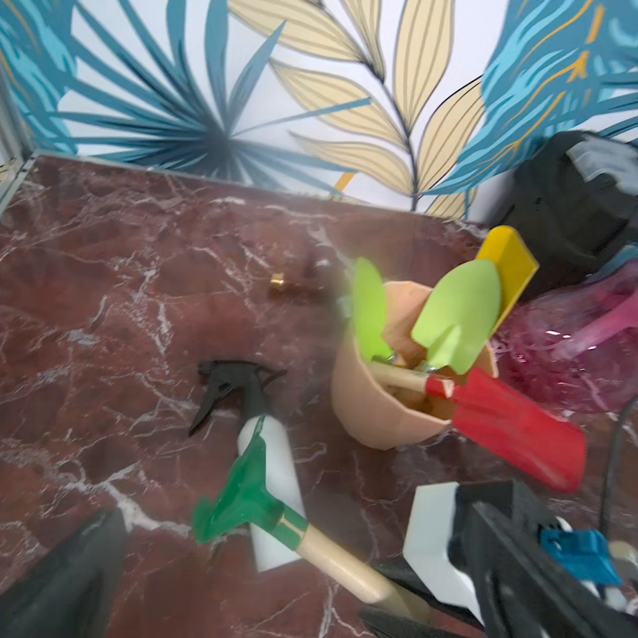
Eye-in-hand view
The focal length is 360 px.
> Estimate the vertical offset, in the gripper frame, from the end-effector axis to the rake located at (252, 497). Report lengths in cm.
10.9 down
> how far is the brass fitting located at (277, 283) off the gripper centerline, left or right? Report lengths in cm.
1.9 to the left
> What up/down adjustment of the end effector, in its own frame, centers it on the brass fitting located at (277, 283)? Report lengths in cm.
8.4 down
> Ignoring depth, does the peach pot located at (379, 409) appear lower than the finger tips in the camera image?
no
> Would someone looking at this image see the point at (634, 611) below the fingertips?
yes
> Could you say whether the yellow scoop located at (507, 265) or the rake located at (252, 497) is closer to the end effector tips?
rake
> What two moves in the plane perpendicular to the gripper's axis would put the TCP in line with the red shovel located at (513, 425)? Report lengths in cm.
17.1 to the right / 10.8 down
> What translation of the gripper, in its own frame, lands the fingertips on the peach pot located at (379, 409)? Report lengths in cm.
7.3 to the right / 11.2 down / 17.4 forward
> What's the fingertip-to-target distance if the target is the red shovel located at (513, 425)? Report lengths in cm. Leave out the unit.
25.2
